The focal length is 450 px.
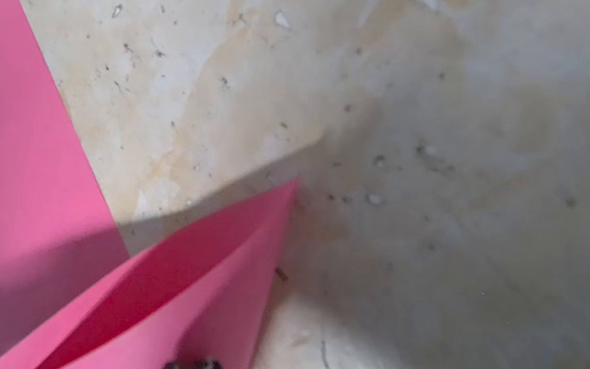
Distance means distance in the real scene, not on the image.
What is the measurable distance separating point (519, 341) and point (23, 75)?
0.16m

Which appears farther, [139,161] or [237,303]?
[139,161]

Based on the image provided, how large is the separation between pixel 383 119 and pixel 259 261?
4.0cm

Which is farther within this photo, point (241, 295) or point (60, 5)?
point (60, 5)

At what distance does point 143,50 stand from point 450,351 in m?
0.10

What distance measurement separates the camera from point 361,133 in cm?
10.2

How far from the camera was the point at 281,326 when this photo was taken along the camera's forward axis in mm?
118

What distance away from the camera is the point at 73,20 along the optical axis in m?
0.13

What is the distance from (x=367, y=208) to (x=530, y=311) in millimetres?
31

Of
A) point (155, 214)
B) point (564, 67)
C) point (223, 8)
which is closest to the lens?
point (564, 67)

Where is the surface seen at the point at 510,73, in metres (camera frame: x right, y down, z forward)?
(0.036, -0.019, 0.090)

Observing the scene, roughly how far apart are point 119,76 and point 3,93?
2.57 inches

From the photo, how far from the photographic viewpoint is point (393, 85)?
0.320 feet

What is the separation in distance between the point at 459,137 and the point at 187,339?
66 millimetres

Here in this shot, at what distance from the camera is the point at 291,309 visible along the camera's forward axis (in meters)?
0.12

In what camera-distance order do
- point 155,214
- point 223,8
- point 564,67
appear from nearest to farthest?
point 564,67, point 223,8, point 155,214

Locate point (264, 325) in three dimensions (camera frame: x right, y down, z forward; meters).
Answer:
(-0.009, 0.033, 0.120)

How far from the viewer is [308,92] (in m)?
0.10

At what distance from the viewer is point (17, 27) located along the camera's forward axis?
14.2 cm

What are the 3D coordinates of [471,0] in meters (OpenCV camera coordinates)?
(0.031, -0.032, 0.089)

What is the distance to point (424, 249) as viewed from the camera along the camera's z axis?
0.10 m

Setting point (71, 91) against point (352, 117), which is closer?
point (352, 117)

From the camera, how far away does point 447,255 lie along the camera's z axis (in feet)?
0.33
